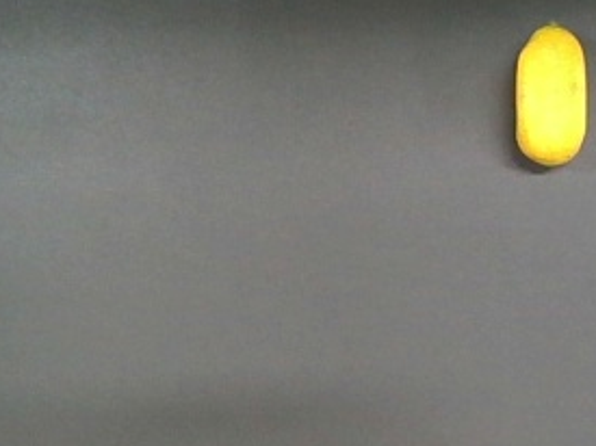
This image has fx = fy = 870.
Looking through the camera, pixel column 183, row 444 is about 608mm away.
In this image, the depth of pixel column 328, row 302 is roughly 583mm.
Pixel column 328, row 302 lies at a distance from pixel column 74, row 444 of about 206mm.
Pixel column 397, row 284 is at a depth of 574mm.
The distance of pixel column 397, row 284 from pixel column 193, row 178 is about 153mm.
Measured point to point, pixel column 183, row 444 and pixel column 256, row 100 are 243mm apart.
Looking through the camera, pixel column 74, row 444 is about 621mm away.
